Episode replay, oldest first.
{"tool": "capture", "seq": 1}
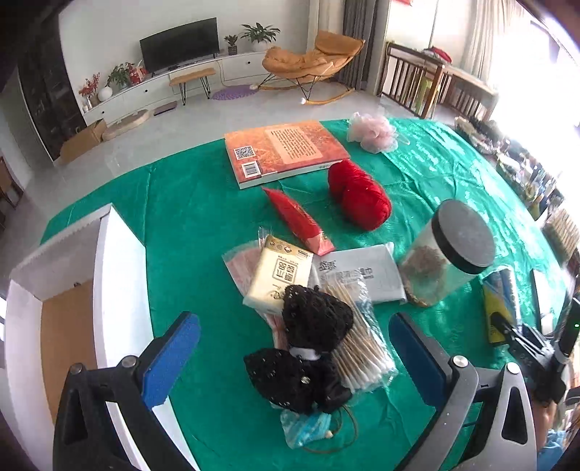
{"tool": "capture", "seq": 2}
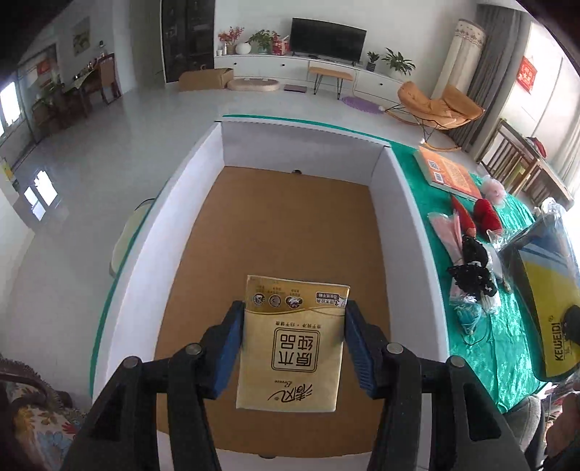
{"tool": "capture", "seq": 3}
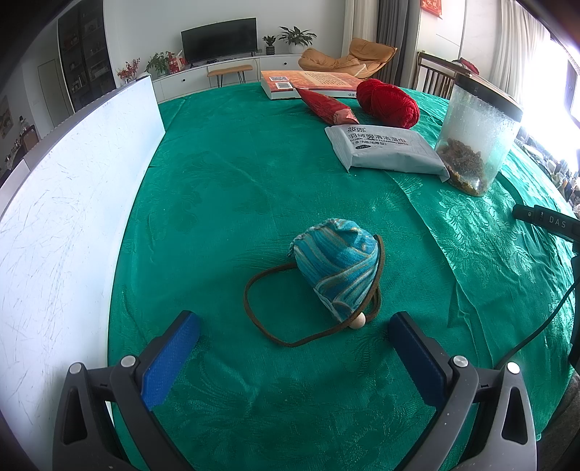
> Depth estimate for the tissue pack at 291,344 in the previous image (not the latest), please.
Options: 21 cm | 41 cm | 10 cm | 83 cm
10 cm
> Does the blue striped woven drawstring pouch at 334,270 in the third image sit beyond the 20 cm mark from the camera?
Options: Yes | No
No
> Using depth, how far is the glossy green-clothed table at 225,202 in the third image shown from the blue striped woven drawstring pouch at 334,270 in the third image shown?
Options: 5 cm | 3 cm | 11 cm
11 cm
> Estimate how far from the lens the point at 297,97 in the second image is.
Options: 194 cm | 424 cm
194 cm
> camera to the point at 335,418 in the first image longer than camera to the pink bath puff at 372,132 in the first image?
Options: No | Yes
No
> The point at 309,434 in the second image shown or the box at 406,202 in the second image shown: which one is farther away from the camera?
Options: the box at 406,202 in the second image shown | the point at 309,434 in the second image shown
the box at 406,202 in the second image shown
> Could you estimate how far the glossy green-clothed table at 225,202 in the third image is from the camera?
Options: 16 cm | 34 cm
16 cm
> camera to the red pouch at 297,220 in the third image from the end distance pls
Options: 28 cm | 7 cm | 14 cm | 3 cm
28 cm
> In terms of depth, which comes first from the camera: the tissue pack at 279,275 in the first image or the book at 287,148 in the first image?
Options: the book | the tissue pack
the tissue pack
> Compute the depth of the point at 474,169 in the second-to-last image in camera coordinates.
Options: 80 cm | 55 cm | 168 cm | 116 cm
168 cm
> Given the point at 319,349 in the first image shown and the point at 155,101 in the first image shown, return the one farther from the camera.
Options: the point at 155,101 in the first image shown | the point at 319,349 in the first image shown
the point at 155,101 in the first image shown
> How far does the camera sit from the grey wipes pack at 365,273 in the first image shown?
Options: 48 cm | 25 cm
25 cm
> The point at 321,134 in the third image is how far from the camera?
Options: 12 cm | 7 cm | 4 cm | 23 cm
23 cm
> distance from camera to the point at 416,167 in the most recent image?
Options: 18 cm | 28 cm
18 cm
